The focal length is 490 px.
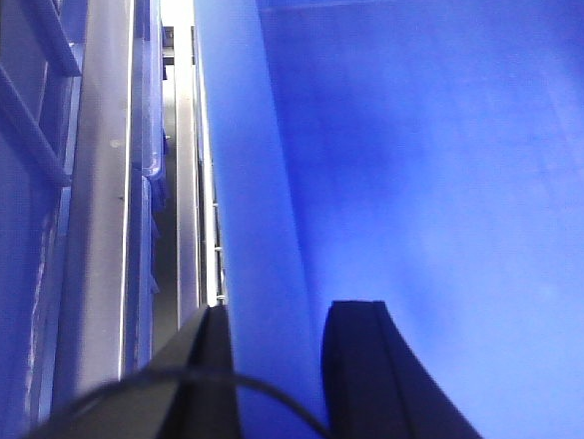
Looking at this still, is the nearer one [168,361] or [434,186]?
[168,361]

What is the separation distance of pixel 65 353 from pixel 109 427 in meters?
0.222

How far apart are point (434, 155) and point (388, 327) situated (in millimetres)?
209

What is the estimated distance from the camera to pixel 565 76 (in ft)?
1.012

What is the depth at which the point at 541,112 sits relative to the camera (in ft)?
0.987

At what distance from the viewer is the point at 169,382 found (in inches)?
3.01

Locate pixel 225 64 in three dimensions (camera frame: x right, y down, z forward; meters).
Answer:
(-0.017, -0.040, 0.125)

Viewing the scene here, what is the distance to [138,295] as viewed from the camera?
30.0cm

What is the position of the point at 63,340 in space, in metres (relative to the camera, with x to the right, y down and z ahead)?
(-0.121, 0.064, 0.263)

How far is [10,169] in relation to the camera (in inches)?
9.75

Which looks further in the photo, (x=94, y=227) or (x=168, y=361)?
(x=94, y=227)

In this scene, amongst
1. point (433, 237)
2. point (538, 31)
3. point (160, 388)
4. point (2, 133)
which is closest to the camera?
point (160, 388)

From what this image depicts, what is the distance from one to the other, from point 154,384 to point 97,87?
301 mm

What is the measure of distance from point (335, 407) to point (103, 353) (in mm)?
214

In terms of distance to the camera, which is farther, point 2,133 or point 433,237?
point 433,237

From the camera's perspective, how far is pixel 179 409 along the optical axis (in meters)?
0.073

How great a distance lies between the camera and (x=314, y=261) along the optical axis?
0.263m

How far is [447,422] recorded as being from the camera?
0.238 ft

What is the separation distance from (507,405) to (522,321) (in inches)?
1.68

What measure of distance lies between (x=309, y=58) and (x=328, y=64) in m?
0.012

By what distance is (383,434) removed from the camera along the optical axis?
0.230 feet

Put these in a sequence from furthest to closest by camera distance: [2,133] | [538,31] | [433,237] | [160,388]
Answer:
[538,31]
[433,237]
[2,133]
[160,388]

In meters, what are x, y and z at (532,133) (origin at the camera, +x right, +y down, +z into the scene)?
(0.144, -0.052, 0.297)
